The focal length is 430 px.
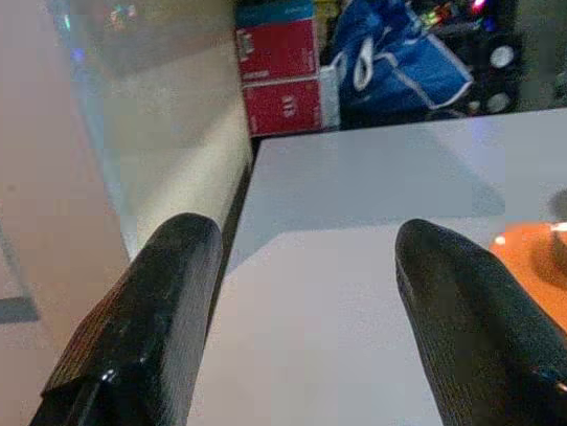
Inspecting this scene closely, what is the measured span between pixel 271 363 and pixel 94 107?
21.0 centimetres

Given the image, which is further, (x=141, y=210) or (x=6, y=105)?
(x=141, y=210)

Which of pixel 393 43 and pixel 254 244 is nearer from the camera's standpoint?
pixel 254 244

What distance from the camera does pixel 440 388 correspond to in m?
0.082

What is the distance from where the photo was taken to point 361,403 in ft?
0.859

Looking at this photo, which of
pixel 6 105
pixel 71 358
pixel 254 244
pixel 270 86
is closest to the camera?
pixel 71 358

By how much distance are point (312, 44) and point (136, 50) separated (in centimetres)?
51.7

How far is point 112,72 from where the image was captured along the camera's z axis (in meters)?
0.301

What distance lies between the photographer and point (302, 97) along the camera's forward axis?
82.8cm

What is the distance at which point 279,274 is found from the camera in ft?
1.309

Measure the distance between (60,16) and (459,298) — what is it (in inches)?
10.59

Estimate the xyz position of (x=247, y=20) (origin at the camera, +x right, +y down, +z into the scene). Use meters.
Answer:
(-0.070, -0.378, 0.819)

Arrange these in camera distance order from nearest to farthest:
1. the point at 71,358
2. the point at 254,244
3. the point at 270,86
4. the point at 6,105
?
the point at 71,358 → the point at 6,105 → the point at 254,244 → the point at 270,86

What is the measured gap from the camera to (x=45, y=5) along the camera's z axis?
0.757ft

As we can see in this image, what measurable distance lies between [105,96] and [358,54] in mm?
666

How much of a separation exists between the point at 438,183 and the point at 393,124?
14.68 inches

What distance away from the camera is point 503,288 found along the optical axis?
0.226 ft

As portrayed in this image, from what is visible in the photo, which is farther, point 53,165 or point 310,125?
point 310,125

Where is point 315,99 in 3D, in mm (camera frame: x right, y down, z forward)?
(63, -222, 829)

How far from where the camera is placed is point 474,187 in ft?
1.686

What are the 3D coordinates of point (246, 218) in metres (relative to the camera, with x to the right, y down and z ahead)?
(-0.045, 0.006, 0.515)

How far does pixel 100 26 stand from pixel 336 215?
1.013ft

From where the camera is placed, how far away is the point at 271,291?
0.377 metres
